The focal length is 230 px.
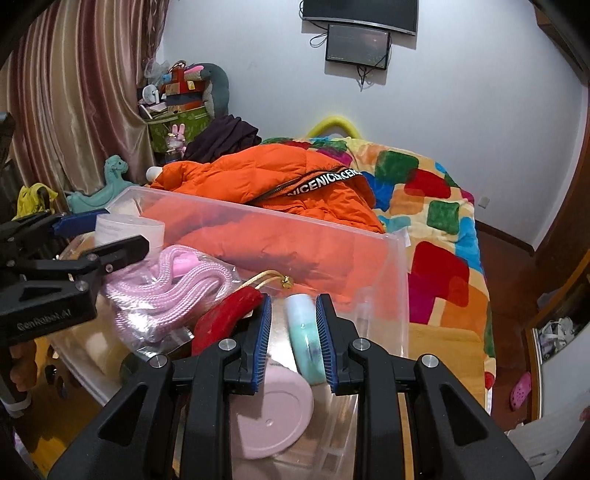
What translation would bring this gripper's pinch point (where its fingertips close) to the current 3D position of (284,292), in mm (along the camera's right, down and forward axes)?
(-7, 5, 68)

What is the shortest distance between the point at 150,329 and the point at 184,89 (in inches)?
68.69

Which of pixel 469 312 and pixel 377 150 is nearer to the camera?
pixel 469 312

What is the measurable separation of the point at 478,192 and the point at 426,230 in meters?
1.453

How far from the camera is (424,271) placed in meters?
0.427

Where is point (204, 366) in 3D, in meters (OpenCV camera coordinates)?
(-0.029, 0.040, 0.064)

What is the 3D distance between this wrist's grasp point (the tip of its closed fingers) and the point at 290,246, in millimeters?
56

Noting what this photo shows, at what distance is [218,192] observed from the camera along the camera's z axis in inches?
10.51

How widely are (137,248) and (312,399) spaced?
0.142 meters

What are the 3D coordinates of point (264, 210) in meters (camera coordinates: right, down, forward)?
(-0.019, -0.024, 0.160)

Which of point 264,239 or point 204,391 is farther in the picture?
point 264,239

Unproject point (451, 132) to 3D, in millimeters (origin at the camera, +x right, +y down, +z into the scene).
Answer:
(1117, -777, 1142)

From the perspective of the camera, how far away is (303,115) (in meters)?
1.462

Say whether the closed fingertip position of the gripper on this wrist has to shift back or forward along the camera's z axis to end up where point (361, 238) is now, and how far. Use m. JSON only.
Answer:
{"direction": "forward", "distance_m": 0.021}

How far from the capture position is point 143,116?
1303mm

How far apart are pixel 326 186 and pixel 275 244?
0.577 feet

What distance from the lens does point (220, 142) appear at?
33.10 inches

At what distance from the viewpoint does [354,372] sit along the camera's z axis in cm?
6.7

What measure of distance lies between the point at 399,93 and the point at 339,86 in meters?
0.413

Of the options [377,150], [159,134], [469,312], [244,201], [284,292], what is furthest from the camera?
[159,134]

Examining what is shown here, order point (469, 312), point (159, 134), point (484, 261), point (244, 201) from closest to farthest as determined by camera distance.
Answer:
point (244, 201)
point (469, 312)
point (484, 261)
point (159, 134)

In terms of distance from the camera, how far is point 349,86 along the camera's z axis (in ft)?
4.003

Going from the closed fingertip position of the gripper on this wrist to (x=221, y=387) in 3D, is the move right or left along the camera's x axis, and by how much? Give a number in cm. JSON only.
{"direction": "left", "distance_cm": 2.2}

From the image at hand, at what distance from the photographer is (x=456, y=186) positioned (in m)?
0.572

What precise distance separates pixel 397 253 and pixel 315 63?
1616mm

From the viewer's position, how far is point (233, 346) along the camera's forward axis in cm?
7.6

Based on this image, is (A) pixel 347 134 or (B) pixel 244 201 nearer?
(B) pixel 244 201
